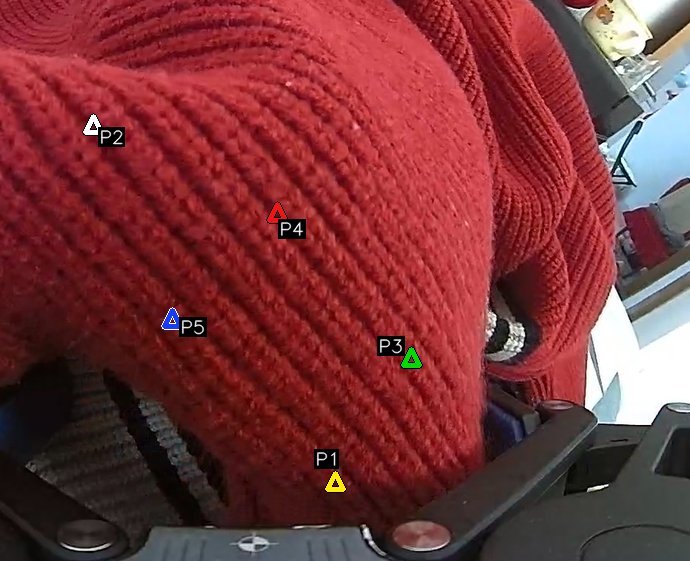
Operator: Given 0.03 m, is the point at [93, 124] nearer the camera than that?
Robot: Nope.
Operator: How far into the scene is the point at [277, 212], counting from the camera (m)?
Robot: 0.072 m.
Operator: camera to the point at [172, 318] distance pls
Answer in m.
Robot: 0.071 m.
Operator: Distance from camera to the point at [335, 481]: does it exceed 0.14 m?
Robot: Nope.
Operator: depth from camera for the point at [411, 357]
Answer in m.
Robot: 0.082 m.
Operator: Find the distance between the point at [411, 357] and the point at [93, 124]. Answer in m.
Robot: 0.054 m.
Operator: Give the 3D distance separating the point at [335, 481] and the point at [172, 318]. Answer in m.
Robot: 0.034 m.
